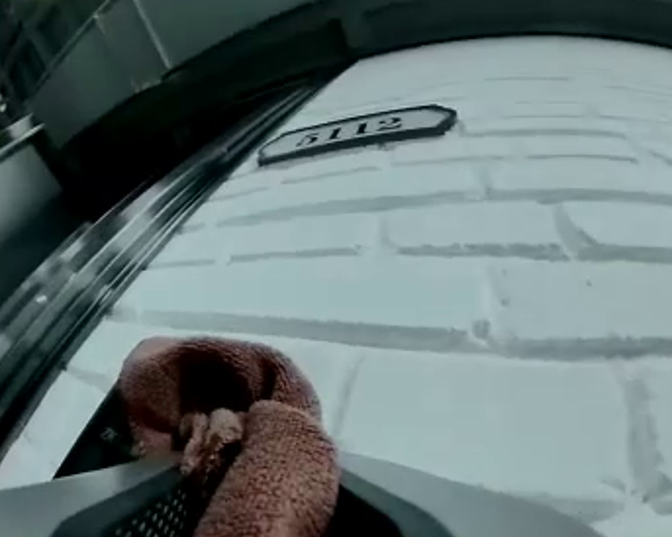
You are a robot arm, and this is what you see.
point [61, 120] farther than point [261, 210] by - 152 centimetres
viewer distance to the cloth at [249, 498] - 6 centimetres
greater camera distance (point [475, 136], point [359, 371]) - point [475, 136]
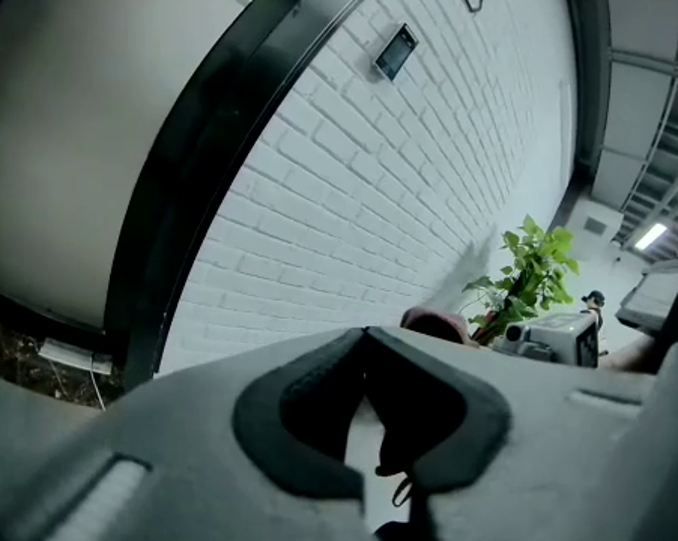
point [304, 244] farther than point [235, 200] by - 16 centimetres
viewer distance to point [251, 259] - 58 centimetres
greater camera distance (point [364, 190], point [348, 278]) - point [348, 278]
